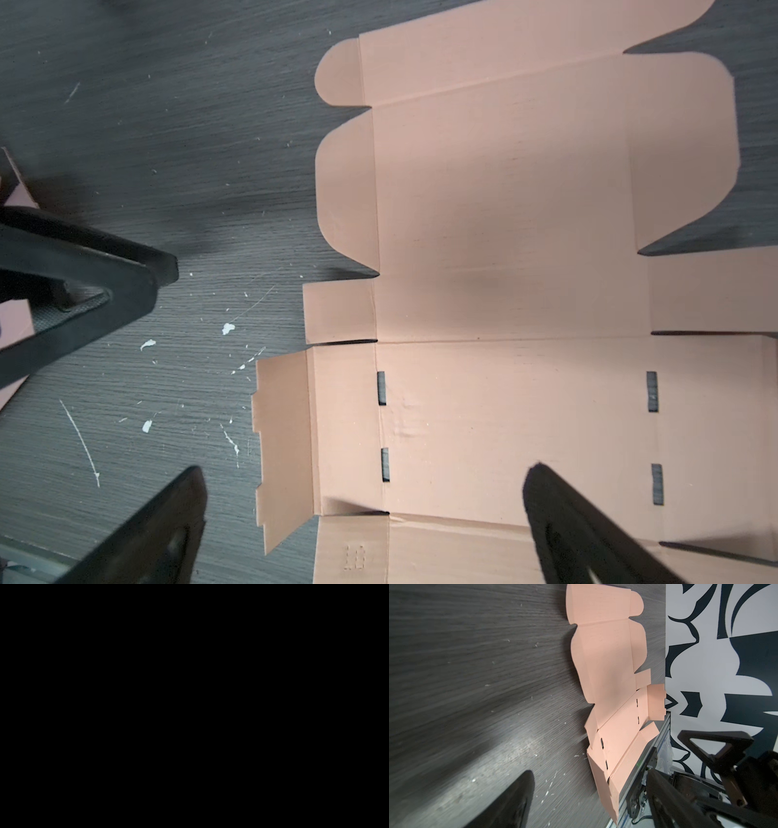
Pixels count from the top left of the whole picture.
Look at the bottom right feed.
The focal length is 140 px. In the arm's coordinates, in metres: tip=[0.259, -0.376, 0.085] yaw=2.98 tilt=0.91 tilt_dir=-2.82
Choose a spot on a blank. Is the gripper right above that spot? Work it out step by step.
Blank: at (605, 657)
Where the gripper would land: (536, 749)
Error right in the image: about 0.115 m
Error up in the image: about 0.102 m
Image right, in the arm's axes = (cos(yaw), sin(yaw)) = (cos(2.98), sin(2.98)) = (-0.987, 0.161)
Image up, in the arm's axes = (-sin(yaw), cos(yaw)) = (-0.161, -0.987)
Move = error right * image right + error up * image up = 0.115 * (-0.987, 0.161) + 0.102 * (-0.161, -0.987) = (-0.130, -0.082) m
Goal = tip + move = (0.259, -0.376) + (-0.130, -0.082) = (0.129, -0.458) m
Distance to move = sqrt((-0.130)^2 + (-0.082)^2) = 0.154 m
Lined up (within 0.02 m)? 0.154 >= 0.02, so no
